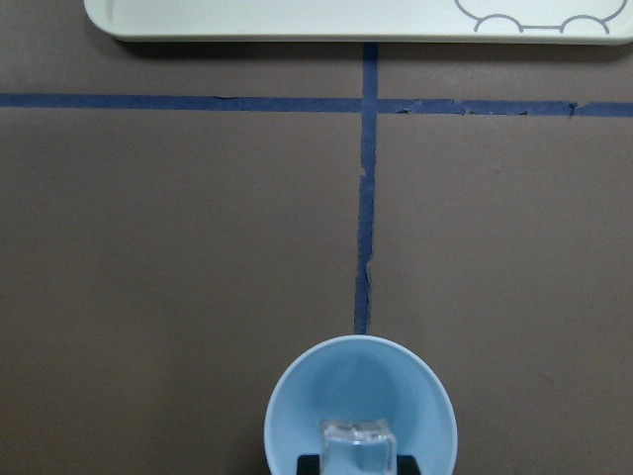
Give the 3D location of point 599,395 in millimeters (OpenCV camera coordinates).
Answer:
(159, 90, 257)

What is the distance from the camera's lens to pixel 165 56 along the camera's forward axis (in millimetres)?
308

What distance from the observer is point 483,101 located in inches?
11.40

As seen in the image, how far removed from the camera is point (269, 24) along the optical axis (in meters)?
0.305

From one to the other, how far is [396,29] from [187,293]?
216 millimetres

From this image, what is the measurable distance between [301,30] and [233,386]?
23.1 centimetres

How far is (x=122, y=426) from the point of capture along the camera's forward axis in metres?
0.269

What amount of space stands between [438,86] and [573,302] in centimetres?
15.5

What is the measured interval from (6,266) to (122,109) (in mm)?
125

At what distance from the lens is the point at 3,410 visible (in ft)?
0.901

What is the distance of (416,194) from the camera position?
282 millimetres

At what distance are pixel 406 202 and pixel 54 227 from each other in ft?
0.734

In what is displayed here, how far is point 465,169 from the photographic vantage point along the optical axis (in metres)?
0.283

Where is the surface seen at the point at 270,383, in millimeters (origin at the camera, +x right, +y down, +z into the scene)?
(-28, 87, 269)

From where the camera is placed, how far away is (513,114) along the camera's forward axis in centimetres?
28.7

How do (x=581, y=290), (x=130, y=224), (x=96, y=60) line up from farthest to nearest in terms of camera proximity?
(x=96, y=60)
(x=130, y=224)
(x=581, y=290)

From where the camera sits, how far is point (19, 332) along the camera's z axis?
11.11 inches

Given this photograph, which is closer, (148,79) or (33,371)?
(33,371)

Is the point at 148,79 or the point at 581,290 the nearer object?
the point at 581,290

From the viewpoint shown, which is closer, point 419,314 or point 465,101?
point 419,314

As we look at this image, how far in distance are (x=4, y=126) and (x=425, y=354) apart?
0.311 meters

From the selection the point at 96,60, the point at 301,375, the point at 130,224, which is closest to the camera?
the point at 301,375

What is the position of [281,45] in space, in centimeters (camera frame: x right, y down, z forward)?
(-2.4, -12.7, 30.4)
